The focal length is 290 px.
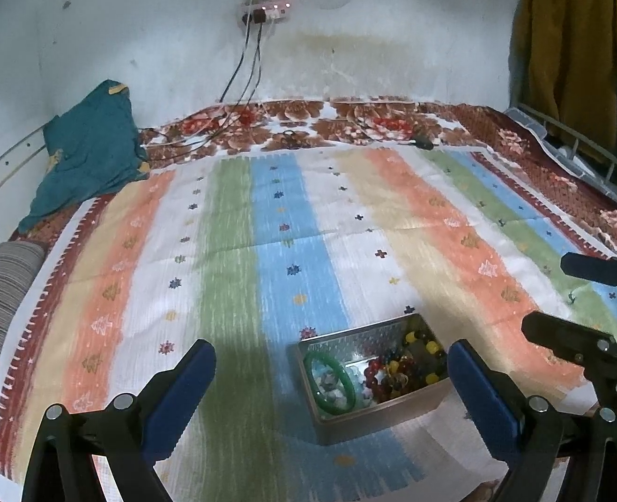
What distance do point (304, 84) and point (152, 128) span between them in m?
0.59

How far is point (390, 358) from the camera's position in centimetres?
30.8

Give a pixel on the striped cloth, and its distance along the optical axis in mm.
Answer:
[278,234], 509 mm

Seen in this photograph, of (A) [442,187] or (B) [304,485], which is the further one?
(A) [442,187]

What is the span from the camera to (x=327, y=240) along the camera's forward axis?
0.48m

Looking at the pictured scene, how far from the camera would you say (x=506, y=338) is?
1.043 ft

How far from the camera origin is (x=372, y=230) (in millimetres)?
499

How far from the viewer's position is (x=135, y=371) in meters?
0.29

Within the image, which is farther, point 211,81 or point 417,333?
point 211,81

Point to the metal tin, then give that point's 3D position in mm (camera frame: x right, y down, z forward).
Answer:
[375,378], at (74, 143, 295)

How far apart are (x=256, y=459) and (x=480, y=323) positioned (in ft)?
1.09

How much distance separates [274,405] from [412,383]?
0.15 meters

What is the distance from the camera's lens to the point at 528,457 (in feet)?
0.13

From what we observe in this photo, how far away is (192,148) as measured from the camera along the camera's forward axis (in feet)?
2.70

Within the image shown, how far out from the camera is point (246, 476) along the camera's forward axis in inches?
8.14

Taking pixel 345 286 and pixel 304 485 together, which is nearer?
pixel 304 485

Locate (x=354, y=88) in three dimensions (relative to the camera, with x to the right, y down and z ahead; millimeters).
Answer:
(168, -631, 985)

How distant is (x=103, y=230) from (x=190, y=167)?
0.30 metres

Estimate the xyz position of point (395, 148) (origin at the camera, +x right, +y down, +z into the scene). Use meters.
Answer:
(0.263, -0.320, 0.821)

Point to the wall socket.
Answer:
(263, 10)
